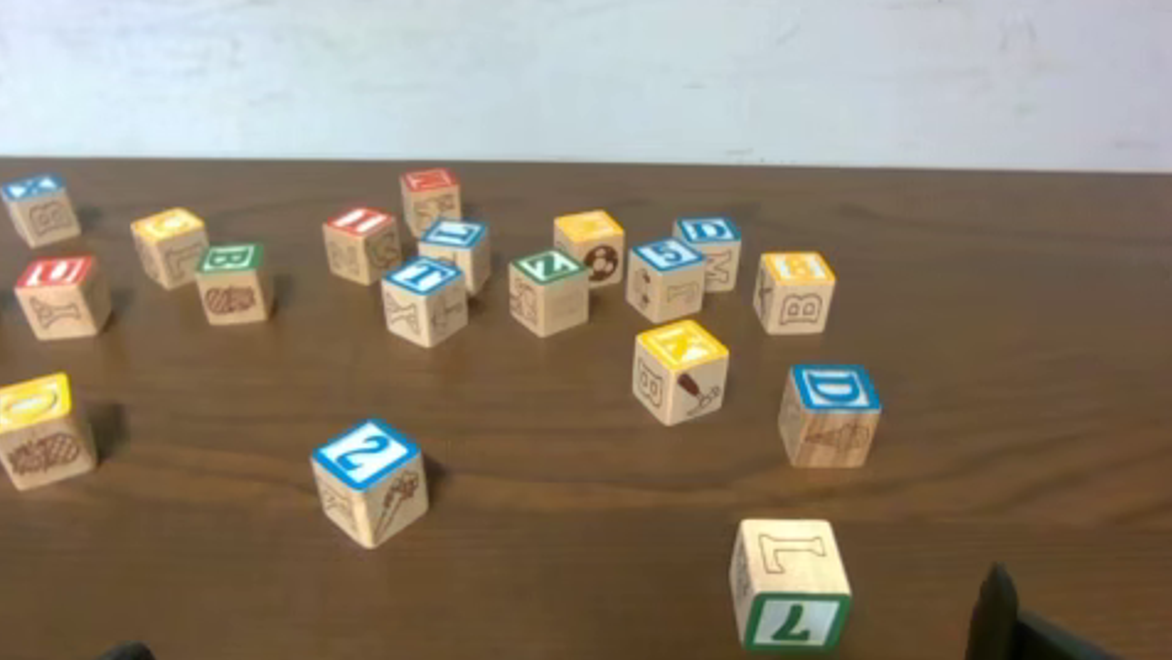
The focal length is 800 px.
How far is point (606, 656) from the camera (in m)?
0.26
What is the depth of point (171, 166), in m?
0.57
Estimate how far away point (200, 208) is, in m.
0.52
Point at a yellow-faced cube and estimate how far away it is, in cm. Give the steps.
Location: (680, 355)
Opposite edges: (680, 323), (680, 422)
Span in pixels = 422 - 323 = 99 px
Real span ≈ 4.3 cm
Depth = focal length * real span / span in pixels = 800 * 4.3 / 99 = 34.7 cm
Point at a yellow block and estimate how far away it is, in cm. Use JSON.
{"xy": [30, 402], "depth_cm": 31.1}
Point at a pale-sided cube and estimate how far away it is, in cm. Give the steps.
Location: (370, 474)
Opposite edges: (326, 511), (419, 449)
Span in pixels = sqrt((419 - 326)^2 + (511 - 449)^2) = 112 px
Real span ≈ 4.2 cm
Depth = focal length * real span / span in pixels = 800 * 4.2 / 112 = 30.0 cm
